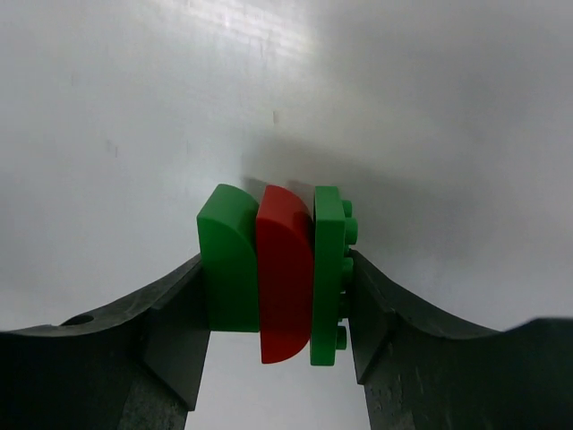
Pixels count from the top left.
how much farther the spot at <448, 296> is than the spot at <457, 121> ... 3 centimetres
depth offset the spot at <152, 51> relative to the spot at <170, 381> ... 4 centimetres
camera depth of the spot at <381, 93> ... 13 centimetres
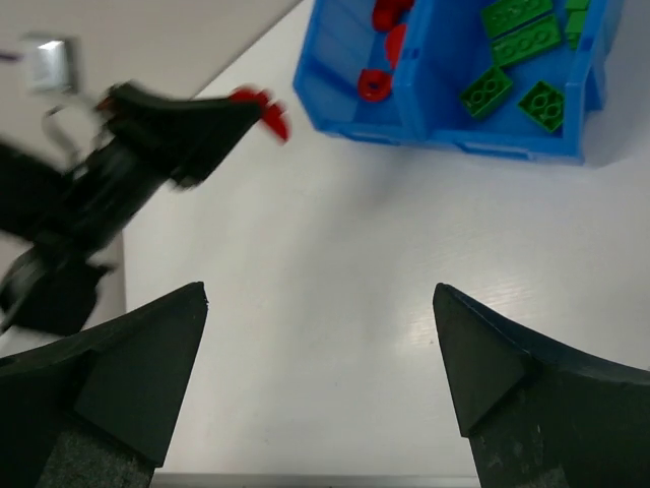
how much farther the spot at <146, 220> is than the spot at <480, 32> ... 44 centimetres
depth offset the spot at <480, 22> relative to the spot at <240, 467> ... -18 centimetres
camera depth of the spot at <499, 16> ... 41 centimetres
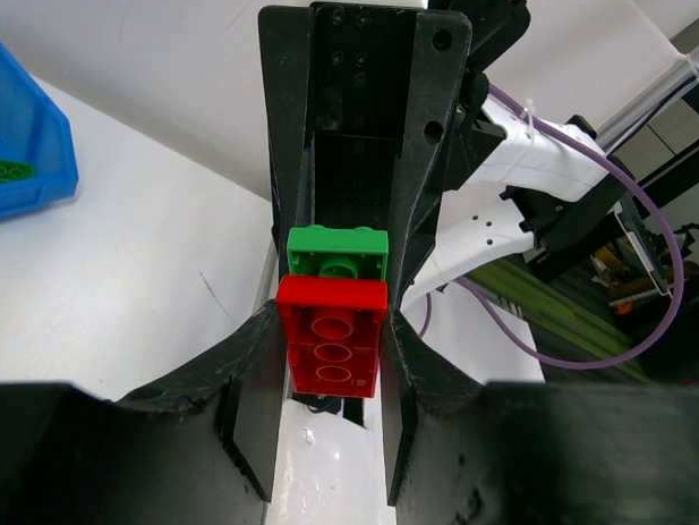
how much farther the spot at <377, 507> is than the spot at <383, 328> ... 41 centimetres
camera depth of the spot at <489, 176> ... 38 centimetres
